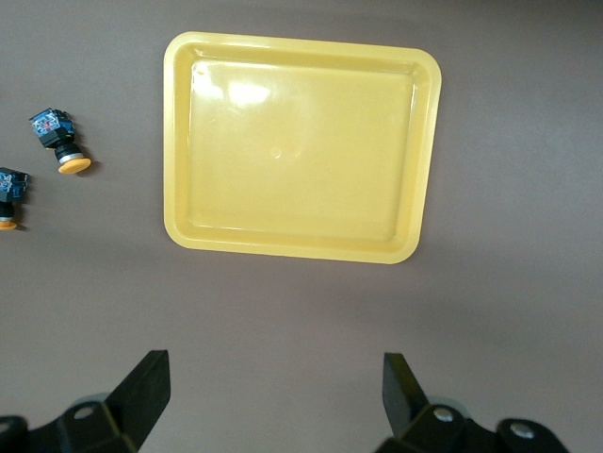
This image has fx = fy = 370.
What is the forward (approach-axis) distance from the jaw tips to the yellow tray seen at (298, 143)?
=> 328 mm
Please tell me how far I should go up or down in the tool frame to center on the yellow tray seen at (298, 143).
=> up by 132 mm
